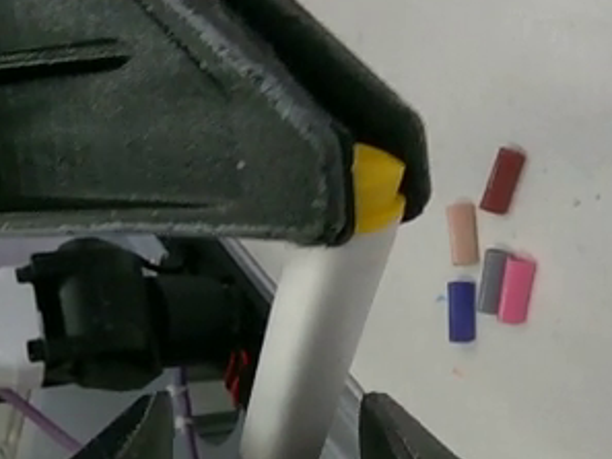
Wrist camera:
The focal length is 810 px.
How far into the scene is the point at (586,305), counting from the camera? (in centimeters) Tell me briefly.
I'd say 35.8 centimeters.
Tell me which of the white pen at (308,357) and the point at (575,390) is more distant from the lens. Tell me briefly.
It would be the point at (575,390).
Where along the depth axis is the point at (452,122), counting from the camera? (in centimeters) Tell me briefly.
42.3 centimeters.
Which of the two, the point at (42,196) or the point at (273,116), is further from the camera? Tell me briefly.
I think the point at (42,196).
what is distance of the point at (460,318) to the camera
(in centimeters) Tell me briefly.
Roughly 40.5 centimeters.
How far does the point at (582,68) lie from the point of view of this shot? (in centimeters) Tell me briefly.
It's roughly 36.2 centimeters from the lens.
